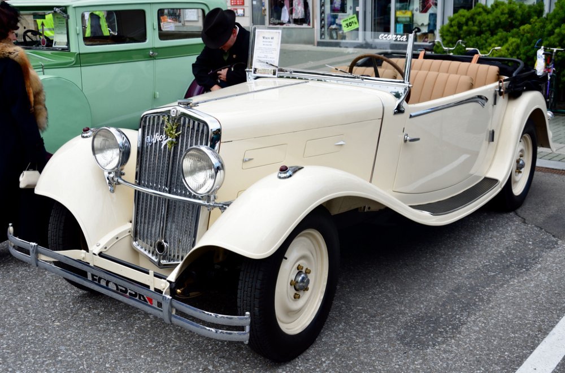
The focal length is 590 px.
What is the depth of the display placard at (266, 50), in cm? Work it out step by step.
Edges: (268, 29), (264, 75)
True size ≈ 33.0 cm
Size in pixels = √((268 - 264)² + (75 - 29)²) = 46 px
Distance = focal length × true size / size in pixels = 590 × 33.0 / 46 = 423.3 cm
